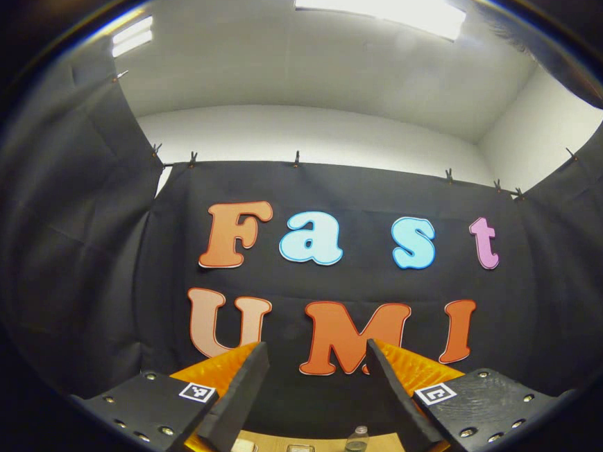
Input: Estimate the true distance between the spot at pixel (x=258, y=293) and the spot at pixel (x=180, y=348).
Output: The distance is about 0.392 m.
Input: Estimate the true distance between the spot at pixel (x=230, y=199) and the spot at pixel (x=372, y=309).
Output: The distance is about 0.689 m.
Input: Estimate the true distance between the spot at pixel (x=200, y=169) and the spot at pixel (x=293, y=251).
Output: The distance is about 0.626 m.
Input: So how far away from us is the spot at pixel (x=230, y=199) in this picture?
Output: That's 0.847 m.
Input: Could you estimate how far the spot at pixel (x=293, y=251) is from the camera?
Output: The depth is 0.725 m.
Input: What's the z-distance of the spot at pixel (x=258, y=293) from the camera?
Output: Close to 0.660 m.
